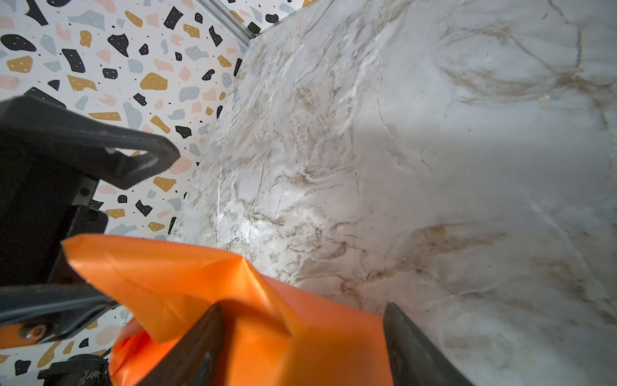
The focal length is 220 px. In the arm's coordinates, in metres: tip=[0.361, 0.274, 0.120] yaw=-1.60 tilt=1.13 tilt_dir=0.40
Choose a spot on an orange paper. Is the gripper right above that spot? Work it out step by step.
Orange paper: pixel (296, 338)
Spot straight below the gripper: (305, 314)
Error right in the picture ≈ 0.010 m (as if seen from straight overhead; perspective puts the point's pixel left of the landing spot)
Error up in the picture ≈ -0.008 m
Picture right, in the arm's axes = (cos(yaw), sin(yaw)) = (cos(-1.60), sin(-1.60)) = (-0.029, -1.000)
Picture up, in the arm's axes = (-sin(yaw), cos(yaw)) = (1.000, -0.029)
Move = error right * picture right + error up * picture up = 0.010 * (-0.029, -1.000) + (-0.008) * (1.000, -0.029) = (-0.008, -0.010) m
Target = tip + move = (0.361, 0.274) + (-0.008, -0.010) = (0.353, 0.264) m
Distance to move = sqrt((-0.008)^2 + (-0.010)^2) = 0.013 m
Lined up (within 0.02 m)? 0.013 < 0.02, so yes
